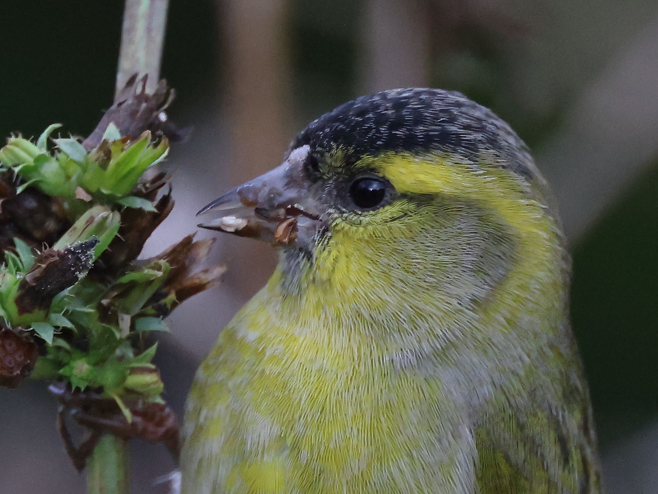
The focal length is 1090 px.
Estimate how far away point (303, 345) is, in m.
0.119
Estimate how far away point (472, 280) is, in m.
0.118
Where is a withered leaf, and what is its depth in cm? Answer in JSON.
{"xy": [53, 275], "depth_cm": 9.1}
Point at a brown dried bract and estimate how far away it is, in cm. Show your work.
Pixel: (114, 421)
Opposite edges: (59, 414), (179, 429)
Span in pixels = sqrt((179 - 59)**2 + (429 - 414)**2) = 121 px
True span ~ 1.1 cm
Depth = focal length * true span / span in pixels = 1090 * 1.1 / 121 = 9.9 cm
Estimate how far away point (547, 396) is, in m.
0.123
